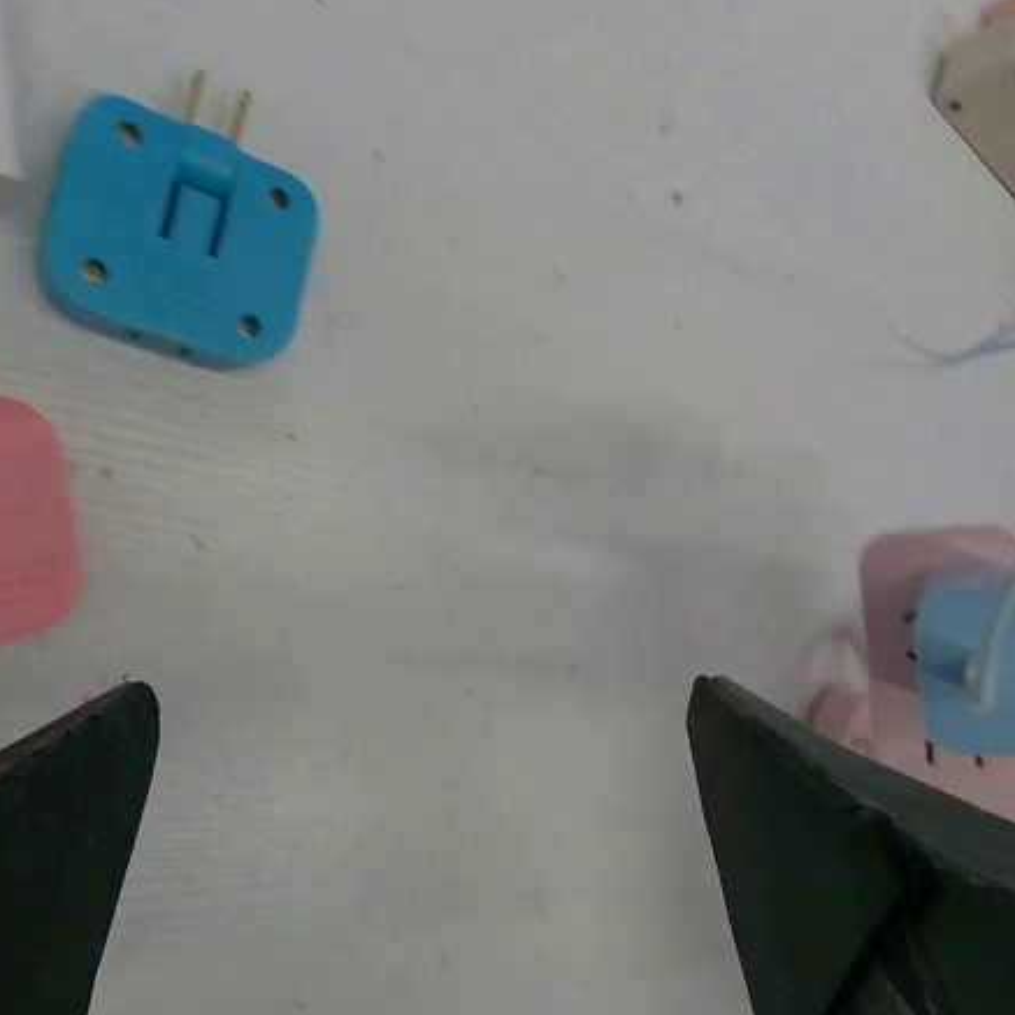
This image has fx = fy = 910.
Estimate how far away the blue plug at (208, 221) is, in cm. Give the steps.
True size ≈ 6.4 cm
Edges: (59, 181), (312, 250)
Size in pixels = √((312 - 59)² + (250 - 181)²) = 262 px
Depth = focal length × true size / size in pixels = 910 × 6.4 / 262 = 22.2 cm
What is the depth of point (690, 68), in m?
0.346
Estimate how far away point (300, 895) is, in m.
0.266
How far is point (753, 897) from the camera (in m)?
0.116
